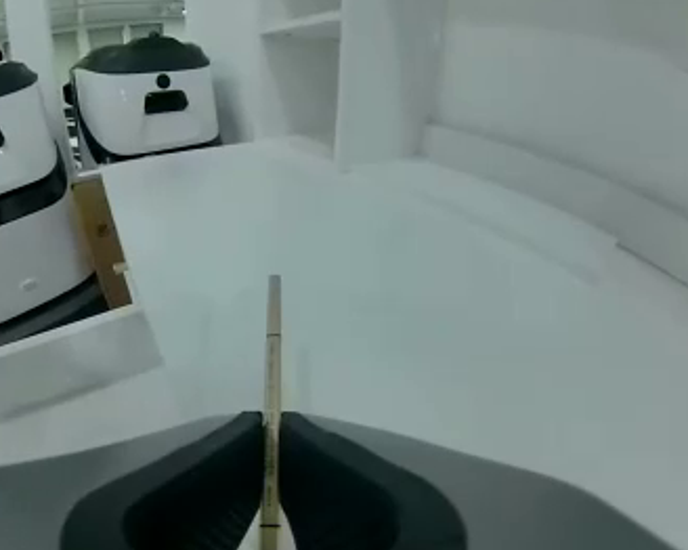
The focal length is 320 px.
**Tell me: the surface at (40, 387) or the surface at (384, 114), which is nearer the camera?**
the surface at (40, 387)

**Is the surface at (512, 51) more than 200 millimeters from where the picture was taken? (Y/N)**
Y

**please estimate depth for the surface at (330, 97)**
roughly 738 millimeters

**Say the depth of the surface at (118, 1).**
roughly 2807 millimeters

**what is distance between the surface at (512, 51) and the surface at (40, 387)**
roughly 810 millimeters

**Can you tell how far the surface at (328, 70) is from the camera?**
roughly 687 millimeters

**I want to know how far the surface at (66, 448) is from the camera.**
roughly 205 millimeters

